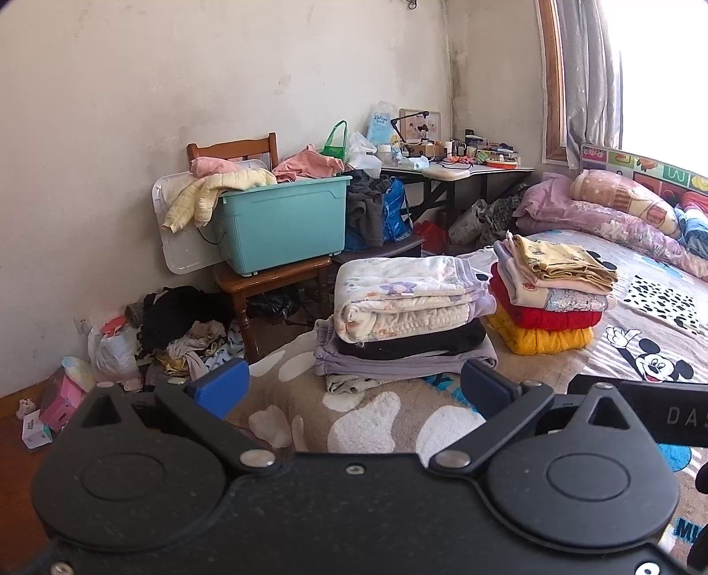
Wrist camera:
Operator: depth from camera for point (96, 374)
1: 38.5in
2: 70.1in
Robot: 1
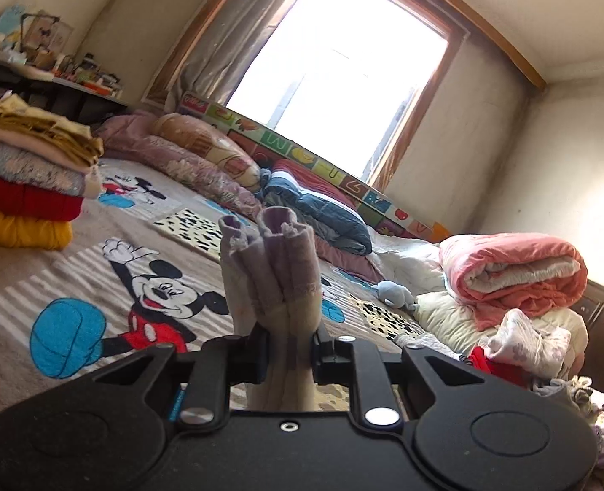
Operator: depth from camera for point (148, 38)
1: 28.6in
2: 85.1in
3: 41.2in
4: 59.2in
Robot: 4
